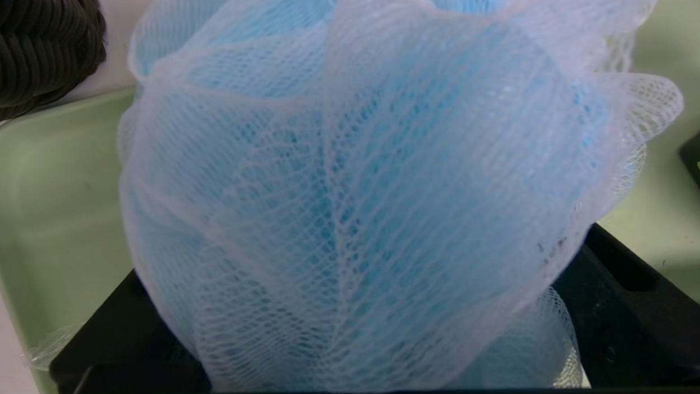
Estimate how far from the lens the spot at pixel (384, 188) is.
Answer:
6.0 centimetres
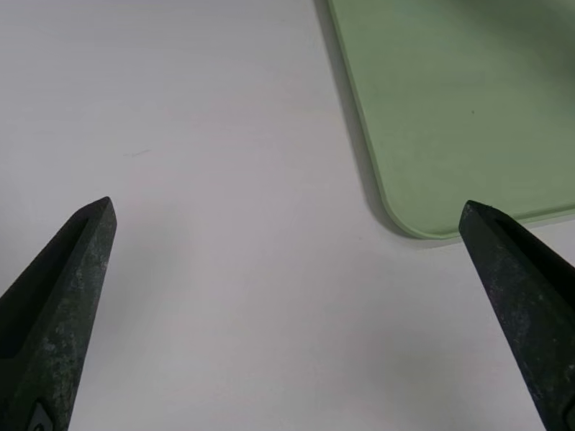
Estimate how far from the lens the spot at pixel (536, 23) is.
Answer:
37.4 centimetres
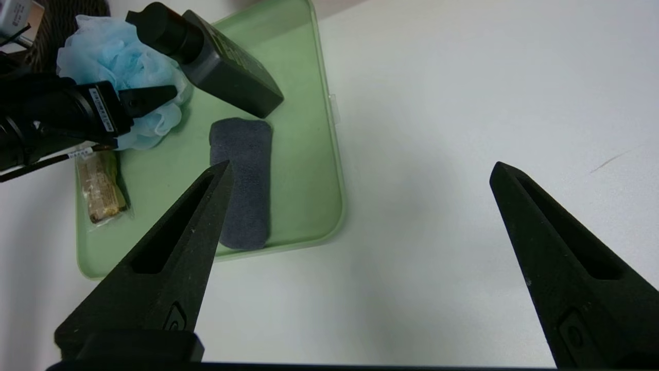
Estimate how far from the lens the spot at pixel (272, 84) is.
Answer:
33.6 centimetres
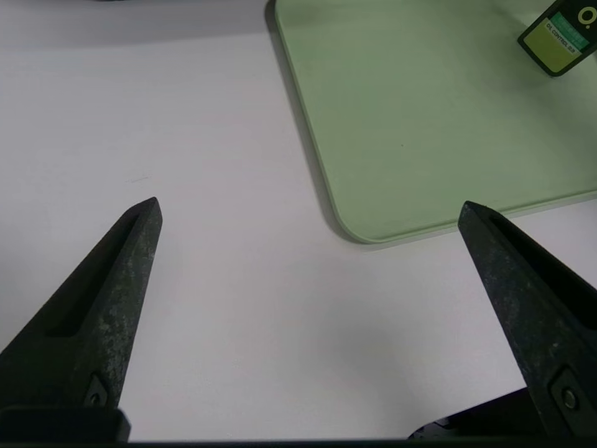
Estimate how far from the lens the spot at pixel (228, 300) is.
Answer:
29.9 centimetres
